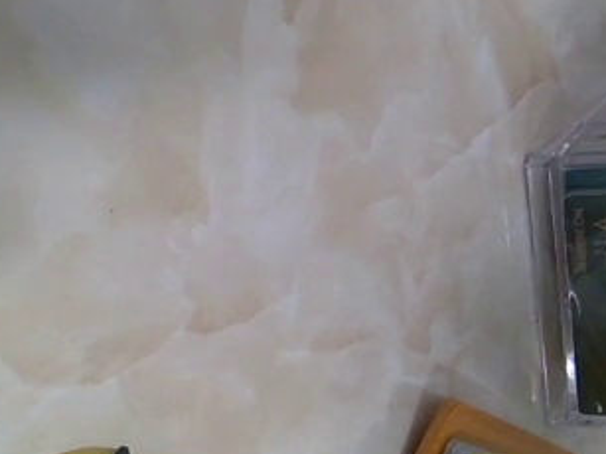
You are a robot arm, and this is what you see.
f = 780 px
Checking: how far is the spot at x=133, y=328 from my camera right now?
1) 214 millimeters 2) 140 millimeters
2)
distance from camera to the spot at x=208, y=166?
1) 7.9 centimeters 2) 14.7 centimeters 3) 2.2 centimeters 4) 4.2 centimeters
2)
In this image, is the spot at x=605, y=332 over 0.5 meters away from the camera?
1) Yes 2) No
2)
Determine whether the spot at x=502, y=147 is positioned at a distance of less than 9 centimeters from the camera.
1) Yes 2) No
2)
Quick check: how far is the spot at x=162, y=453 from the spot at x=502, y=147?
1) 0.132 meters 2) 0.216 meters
1)
